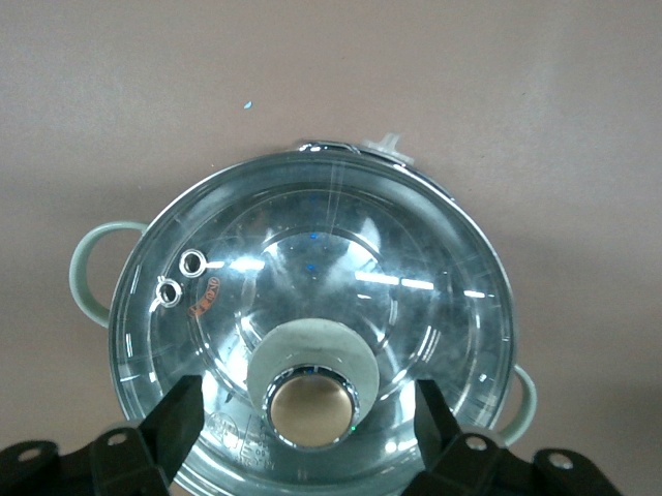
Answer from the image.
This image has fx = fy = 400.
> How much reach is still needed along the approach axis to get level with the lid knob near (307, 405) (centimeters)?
The forward distance from the fingertips along the approach axis to the lid knob near (307, 405) is 1.4 cm.
